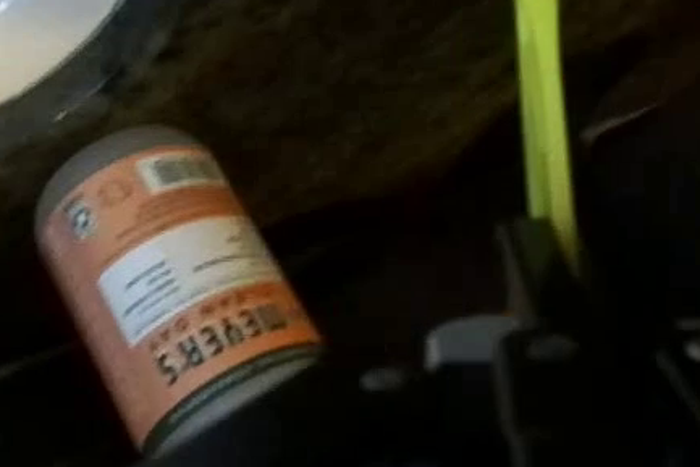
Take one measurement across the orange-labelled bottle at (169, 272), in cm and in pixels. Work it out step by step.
Real size ≈ 6.6 cm
Opposite edges: (77, 327), (253, 224)
Size in pixels = √((253 − 77)² + (327 − 224)²) = 204 px
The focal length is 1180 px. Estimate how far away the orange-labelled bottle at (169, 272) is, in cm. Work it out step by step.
Distance from the camera = focal length × real size / size in pixels = 1180 × 6.6 / 204 = 38.2 cm
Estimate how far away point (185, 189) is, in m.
0.39
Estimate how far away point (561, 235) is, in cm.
15.9
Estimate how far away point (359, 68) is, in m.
0.46
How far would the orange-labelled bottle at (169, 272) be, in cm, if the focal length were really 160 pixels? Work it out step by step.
Distance from the camera = focal length × real size / size in pixels = 160 × 6.6 / 204 = 5.2 cm
